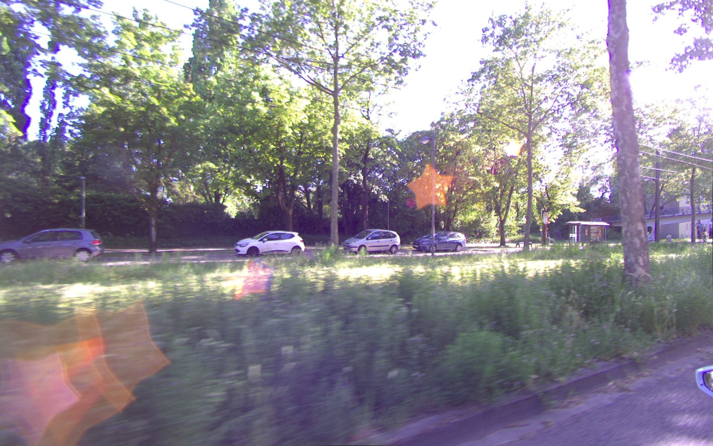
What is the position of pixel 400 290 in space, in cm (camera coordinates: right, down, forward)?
(57, 86, 504)

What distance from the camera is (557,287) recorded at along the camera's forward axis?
5.56 meters

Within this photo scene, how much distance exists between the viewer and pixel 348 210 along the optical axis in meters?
38.5

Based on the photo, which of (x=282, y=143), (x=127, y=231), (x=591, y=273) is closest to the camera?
(x=591, y=273)

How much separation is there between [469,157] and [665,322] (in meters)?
29.1

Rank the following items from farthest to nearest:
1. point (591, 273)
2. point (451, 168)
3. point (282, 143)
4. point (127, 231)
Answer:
1. point (451, 168)
2. point (127, 231)
3. point (282, 143)
4. point (591, 273)

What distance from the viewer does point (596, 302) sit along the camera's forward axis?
5.58 metres

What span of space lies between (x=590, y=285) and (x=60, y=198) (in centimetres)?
3041

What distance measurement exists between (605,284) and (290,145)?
22.0m

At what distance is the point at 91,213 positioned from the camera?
83.5ft

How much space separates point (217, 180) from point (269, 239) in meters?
7.75

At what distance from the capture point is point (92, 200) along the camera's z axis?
2550 cm

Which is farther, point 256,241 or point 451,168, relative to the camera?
point 451,168

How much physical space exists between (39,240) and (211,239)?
13.1m

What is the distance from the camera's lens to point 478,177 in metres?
31.8

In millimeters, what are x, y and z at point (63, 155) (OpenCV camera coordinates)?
(-24501, -5558, 30322)

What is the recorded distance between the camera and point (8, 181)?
23.8 metres

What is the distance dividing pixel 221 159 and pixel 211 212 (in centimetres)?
417

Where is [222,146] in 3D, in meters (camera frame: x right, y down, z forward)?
(-10.64, -5.87, 28.36)

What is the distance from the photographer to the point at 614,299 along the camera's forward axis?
197 inches

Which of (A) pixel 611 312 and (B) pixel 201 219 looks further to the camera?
(B) pixel 201 219

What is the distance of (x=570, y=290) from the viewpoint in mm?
5525

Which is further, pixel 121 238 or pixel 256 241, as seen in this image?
pixel 121 238
